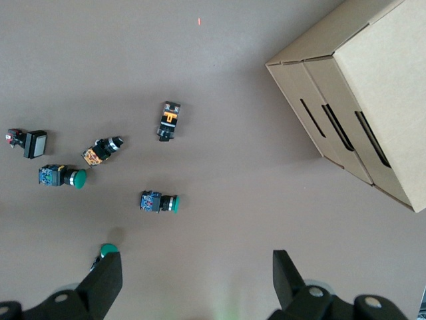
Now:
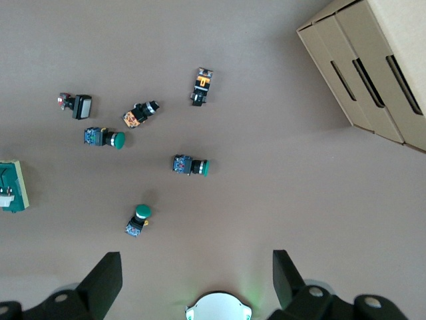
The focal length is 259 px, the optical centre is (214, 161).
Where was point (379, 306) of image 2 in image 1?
on the gripper
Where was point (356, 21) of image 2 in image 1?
[324, 73]
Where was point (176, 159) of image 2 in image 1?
[144, 197]
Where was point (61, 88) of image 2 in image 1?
[10, 123]
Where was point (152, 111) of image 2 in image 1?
[115, 148]
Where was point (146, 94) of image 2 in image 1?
[109, 129]
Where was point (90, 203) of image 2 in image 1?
[48, 245]
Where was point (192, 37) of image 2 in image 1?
[157, 70]
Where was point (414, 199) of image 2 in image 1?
[382, 224]
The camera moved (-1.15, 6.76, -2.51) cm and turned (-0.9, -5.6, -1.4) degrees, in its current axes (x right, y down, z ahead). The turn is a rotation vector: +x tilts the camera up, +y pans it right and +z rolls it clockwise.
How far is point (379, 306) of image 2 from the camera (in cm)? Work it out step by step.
In image 1: it moves with the camera, so can't triangulate
Depth ≈ 9.2 cm
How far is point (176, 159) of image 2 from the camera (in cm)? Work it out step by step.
In image 1: (144, 197)
Lens distortion: small
With the camera's turn undone = (144, 197) rotated by (0.9, 5.6, 1.4) degrees = (170, 191)
Parallax in y = 191 − 159 = 32 px
Pixels from centre = 191 − 161 = 30 px
Depth = (focal length × move down − pixels from centre × move ahead) ÷ parallax = (259 × 6.76 − 30 × (-2.51)) ÷ 32 = (1750.84 − (-75.3)) ÷ 32 = 1826.14 ÷ 32 = 57.1 cm
